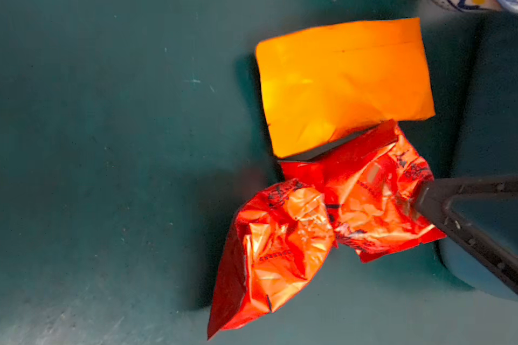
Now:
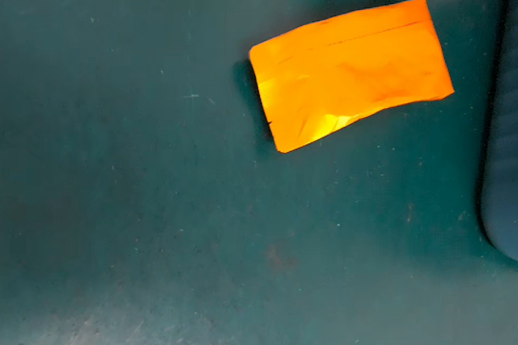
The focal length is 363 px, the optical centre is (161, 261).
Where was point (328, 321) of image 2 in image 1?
[301, 327]
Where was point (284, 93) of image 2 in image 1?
[286, 96]
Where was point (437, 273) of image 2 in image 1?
[397, 287]
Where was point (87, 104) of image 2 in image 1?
[81, 72]
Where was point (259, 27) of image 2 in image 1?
[265, 22]
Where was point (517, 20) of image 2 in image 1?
[488, 57]
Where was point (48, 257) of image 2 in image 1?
[25, 241]
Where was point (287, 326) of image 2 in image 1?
[263, 330]
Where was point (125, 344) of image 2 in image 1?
[103, 341]
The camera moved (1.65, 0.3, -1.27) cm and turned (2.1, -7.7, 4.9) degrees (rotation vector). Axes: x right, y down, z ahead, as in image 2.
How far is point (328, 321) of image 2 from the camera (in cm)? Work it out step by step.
In image 1: (301, 327)
Lens distortion: small
Corrected for the turn = (301, 327) rotated by (-2.1, 7.7, -4.9) degrees = (368, 330)
Parallax in x = 368 − 328 = 40 px
Pixels from centre = 368 − 161 = 207 px
Depth = (focal length × move right − pixels from centre × move ahead) / parallax = (363 × 1.65 − 207 × (-1.27)) / 40 = (598.95 − (-262.89)) / 40 = 861.84 / 40 = 21.5 cm
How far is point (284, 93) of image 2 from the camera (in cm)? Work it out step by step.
In image 1: (286, 96)
Lens distortion: small, but non-square pixels can throw off triangulation
Depth ≈ 19.5 cm
